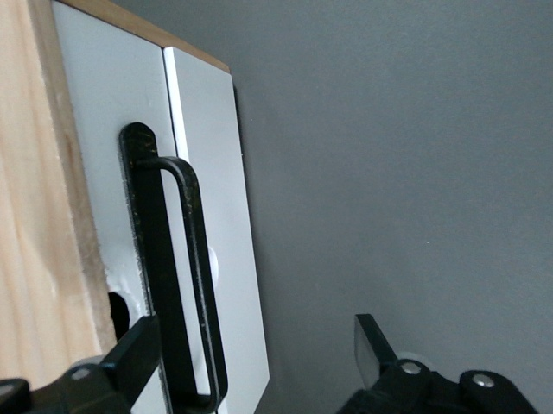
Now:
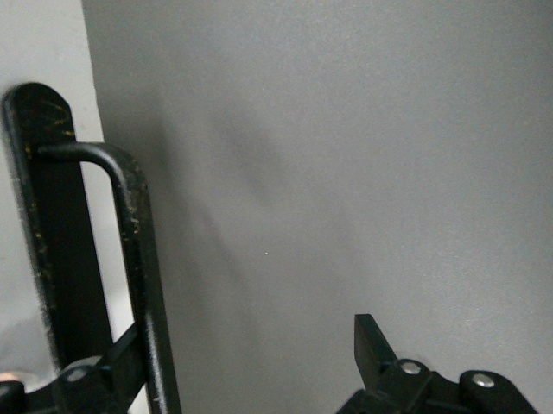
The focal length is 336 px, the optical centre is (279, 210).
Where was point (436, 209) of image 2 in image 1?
out of view
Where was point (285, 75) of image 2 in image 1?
[460, 86]
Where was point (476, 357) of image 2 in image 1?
out of view
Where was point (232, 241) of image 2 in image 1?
[395, 231]
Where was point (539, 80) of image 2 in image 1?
out of view
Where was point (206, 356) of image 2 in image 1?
hidden
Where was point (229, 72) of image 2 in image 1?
[406, 84]
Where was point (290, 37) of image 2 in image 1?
[468, 52]
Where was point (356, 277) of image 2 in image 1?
[515, 269]
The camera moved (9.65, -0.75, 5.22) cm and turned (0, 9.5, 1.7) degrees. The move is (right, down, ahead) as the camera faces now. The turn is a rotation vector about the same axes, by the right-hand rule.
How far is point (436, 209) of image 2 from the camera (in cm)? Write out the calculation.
In image 1: out of view, so can't triangulate
Estimated depth ≈ 25.7 cm
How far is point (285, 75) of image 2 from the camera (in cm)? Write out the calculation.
In image 1: (460, 86)
Lens distortion: small
With the camera's turn undone = (460, 86) rotated by (0, -9.5, -1.7) degrees = (390, 90)
Disparity in x = 390 − 285 = 105 px
Pixels from centre = 390 − 279 = 111 px
Depth = (focal length × move right − pixels from centre × move ahead) ÷ disparity = (336 × 9.65 − 111 × 5.22) ÷ 105 = (3242.4 − 579.42) ÷ 105 = 2662.98 ÷ 105 = 25.4 cm
